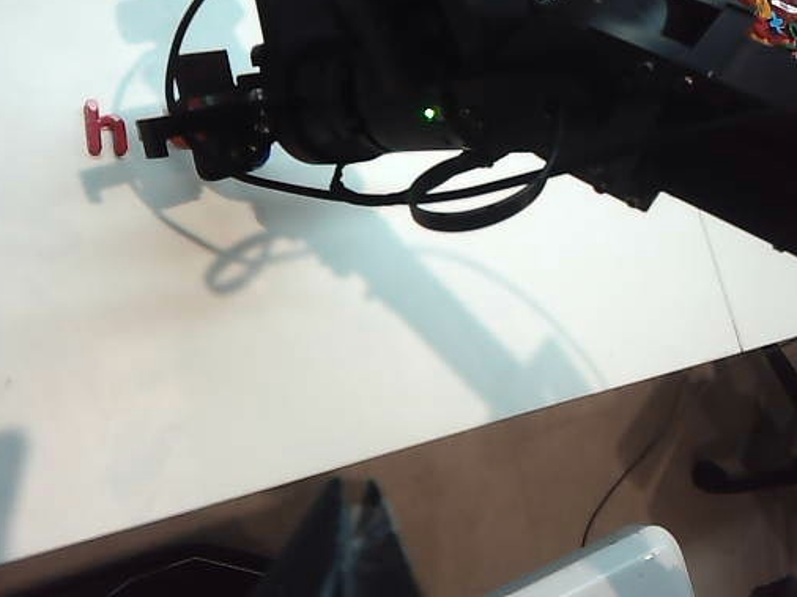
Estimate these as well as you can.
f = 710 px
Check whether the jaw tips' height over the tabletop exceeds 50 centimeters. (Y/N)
N
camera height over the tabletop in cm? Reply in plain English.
The camera is 41.9 centimeters above the tabletop.
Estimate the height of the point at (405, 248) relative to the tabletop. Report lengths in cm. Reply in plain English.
Measured up from the tabletop, the point at (405, 248) is at 0.0 centimeters.
